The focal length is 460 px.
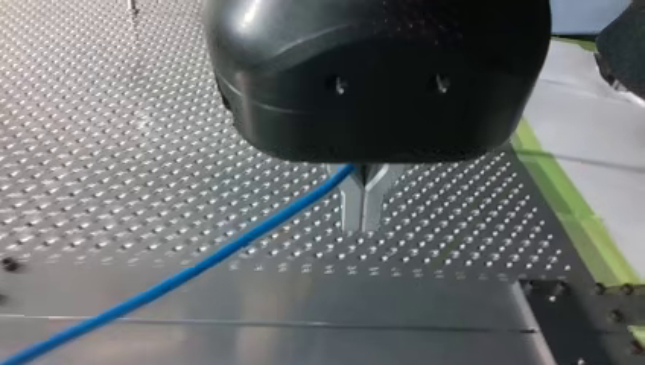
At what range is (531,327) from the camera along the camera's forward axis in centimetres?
38.1

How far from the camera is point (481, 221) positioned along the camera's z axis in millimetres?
475

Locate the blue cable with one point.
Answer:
(190, 272)

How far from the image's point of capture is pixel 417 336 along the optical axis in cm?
35.9

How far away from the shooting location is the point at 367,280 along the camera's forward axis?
0.394m

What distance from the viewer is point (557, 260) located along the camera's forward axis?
1.469 ft

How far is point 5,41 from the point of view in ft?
1.982

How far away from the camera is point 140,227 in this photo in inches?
15.74

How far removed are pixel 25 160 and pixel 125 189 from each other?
104 mm

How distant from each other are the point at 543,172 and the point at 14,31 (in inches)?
28.32

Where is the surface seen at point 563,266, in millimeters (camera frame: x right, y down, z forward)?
(225, 67, 443)

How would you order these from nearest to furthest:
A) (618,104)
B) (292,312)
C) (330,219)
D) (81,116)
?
(292,312) → (330,219) → (81,116) → (618,104)

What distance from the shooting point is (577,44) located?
0.957 metres

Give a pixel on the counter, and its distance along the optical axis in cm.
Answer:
(114,137), 48.9 cm

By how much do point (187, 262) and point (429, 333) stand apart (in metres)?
0.202

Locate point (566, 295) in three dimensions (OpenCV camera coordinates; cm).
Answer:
(21.1, 8.7, 40.9)

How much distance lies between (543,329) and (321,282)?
0.185 m

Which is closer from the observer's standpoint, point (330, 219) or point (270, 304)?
point (270, 304)

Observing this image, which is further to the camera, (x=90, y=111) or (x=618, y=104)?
(x=618, y=104)
